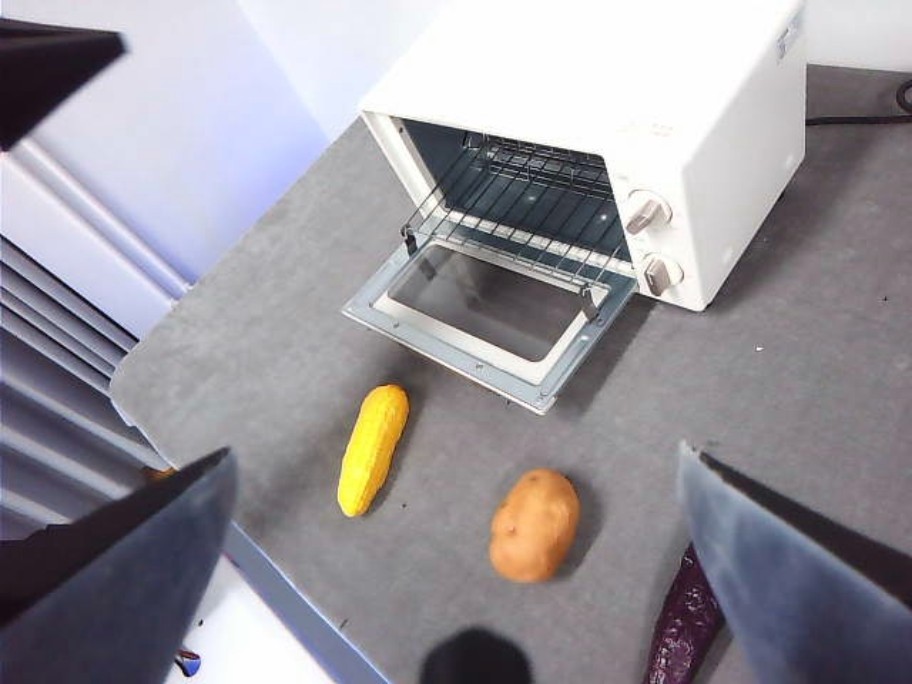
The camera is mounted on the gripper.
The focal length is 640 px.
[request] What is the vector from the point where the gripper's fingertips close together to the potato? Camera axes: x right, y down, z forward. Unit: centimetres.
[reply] [5.1, 11.6, 35.7]
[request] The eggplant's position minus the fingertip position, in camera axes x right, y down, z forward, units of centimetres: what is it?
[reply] [15.2, 16.3, 30.4]
